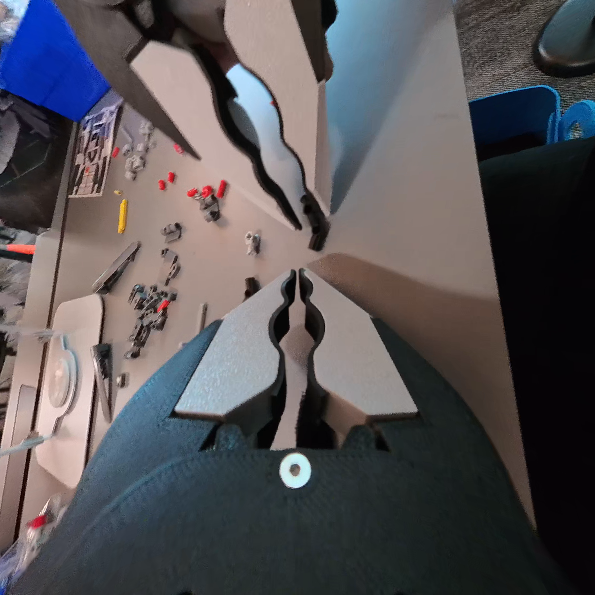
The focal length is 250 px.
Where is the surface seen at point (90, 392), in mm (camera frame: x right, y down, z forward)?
(-243, 112, 293)

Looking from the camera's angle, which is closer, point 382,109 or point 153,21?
point 153,21

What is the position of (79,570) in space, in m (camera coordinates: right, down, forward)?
(-0.033, 0.042, 0.038)

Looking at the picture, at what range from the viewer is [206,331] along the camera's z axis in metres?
0.09

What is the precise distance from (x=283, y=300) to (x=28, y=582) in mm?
87

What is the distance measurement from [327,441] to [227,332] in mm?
94

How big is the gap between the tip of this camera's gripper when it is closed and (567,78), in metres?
1.09

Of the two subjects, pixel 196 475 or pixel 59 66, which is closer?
pixel 196 475

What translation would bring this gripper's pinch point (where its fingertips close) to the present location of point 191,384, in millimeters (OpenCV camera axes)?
(-30, 40, -81)

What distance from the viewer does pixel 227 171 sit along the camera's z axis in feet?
0.42

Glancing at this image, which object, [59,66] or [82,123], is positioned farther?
[82,123]

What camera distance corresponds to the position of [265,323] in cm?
9.3

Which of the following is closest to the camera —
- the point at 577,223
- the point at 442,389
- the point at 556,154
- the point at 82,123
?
the point at 442,389

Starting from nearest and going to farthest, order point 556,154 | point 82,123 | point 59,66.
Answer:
point 556,154, point 59,66, point 82,123

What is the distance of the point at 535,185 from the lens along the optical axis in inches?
8.69

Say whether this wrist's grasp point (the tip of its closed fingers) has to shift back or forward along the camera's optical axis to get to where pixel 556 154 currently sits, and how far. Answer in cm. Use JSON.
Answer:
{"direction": "forward", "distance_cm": 9.1}

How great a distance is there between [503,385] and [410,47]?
18.7 cm

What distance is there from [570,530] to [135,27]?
0.24 meters

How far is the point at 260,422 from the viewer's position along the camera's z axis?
0.236 ft

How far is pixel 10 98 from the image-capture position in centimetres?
43.1

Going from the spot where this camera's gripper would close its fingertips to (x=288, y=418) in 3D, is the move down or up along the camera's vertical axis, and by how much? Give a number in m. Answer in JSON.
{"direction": "down", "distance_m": 0.091}

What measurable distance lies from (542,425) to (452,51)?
7.23 inches

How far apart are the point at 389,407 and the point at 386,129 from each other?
0.504ft

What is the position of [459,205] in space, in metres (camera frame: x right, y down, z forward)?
(0.078, -0.045, 0.121)

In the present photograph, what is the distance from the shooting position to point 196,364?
7.6 centimetres

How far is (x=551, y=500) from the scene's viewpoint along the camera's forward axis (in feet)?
0.30

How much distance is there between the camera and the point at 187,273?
231 millimetres
